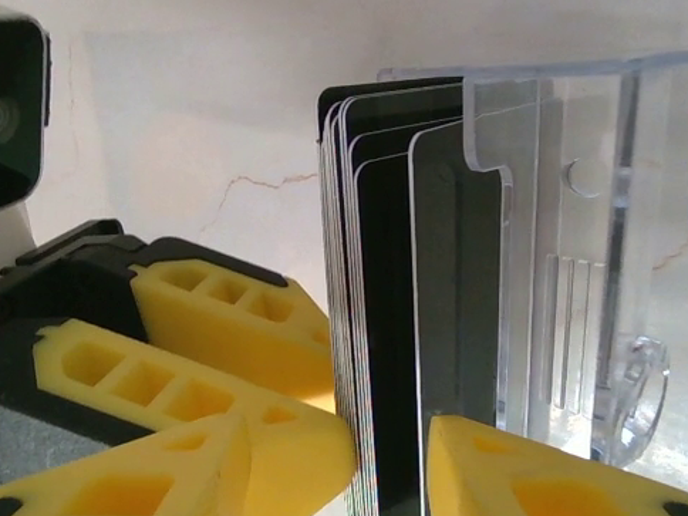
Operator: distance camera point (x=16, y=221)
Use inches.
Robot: 5.3 in.
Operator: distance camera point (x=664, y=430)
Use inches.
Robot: 6.6 in.
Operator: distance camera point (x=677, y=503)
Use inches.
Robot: 2.5 in.
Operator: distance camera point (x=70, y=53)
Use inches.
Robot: 16.0 in.
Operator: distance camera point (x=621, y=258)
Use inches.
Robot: 6.3 in.
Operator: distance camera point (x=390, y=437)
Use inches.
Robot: 4.2 in.
